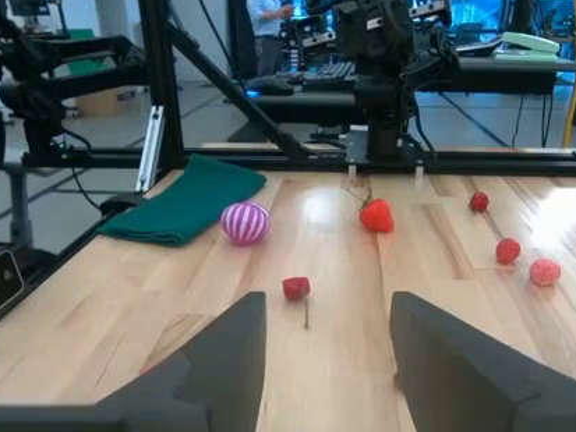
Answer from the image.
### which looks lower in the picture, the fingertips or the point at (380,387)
The point at (380,387)

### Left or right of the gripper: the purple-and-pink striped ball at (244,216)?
Left

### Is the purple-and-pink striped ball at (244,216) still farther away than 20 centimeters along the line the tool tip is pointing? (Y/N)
Y

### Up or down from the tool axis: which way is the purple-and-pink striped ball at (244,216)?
Down

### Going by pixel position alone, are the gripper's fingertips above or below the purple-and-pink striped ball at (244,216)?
Below

